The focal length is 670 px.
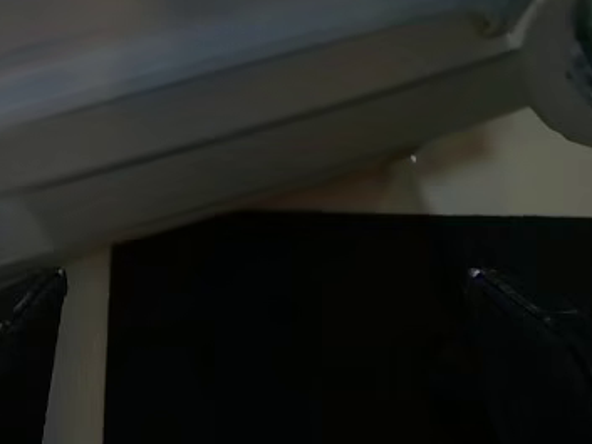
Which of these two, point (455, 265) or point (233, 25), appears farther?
point (455, 265)

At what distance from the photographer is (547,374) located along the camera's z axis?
0.088m

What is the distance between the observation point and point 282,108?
407 mm

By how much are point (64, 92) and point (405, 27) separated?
22.5 centimetres

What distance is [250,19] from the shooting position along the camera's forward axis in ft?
1.364

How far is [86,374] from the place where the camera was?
655 mm

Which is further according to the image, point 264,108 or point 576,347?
point 264,108

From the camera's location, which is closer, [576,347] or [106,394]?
[576,347]

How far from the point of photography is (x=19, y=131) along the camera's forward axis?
1.253 ft

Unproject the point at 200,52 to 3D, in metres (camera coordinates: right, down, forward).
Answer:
(-0.059, -0.104, 0.405)

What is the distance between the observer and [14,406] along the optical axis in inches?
3.13

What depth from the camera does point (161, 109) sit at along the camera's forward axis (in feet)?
1.301

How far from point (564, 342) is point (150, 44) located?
0.353 meters

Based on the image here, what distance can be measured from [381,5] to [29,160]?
25.0cm

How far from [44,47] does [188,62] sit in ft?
0.282

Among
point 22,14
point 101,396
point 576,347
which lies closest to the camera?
point 576,347

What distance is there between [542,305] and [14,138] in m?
0.355

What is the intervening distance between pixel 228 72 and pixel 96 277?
36.1cm

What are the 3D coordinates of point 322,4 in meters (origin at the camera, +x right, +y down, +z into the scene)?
(0.017, -0.142, 0.438)

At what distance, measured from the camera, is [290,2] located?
42.6cm

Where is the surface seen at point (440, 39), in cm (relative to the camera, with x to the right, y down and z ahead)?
(9.4, -12.0, 44.9)

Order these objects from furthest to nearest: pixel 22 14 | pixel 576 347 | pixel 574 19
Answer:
pixel 22 14, pixel 574 19, pixel 576 347

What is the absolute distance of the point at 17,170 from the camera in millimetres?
380
